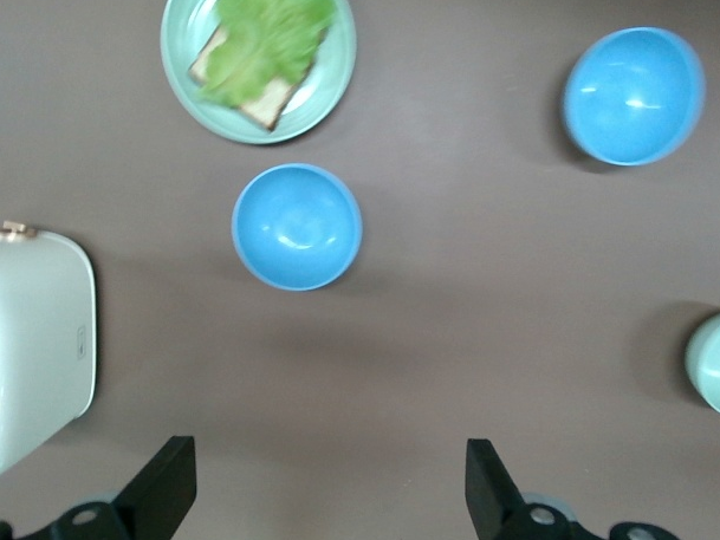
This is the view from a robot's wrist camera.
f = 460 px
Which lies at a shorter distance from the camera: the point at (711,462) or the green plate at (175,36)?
The green plate at (175,36) is closer.
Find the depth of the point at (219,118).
50.8 centimetres from the camera.
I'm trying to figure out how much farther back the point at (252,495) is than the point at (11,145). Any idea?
Approximately 8.2 centimetres.
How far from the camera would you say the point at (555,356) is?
57.1 centimetres, roughly.
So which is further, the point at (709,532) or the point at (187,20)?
It would be the point at (709,532).
